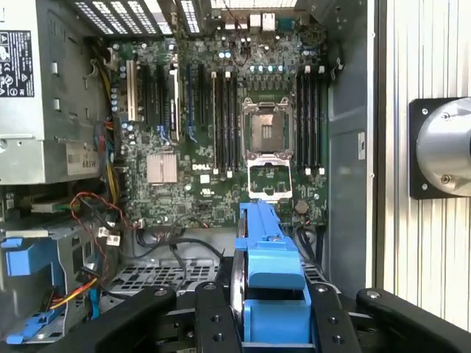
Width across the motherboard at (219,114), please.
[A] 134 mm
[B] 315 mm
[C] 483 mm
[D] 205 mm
B

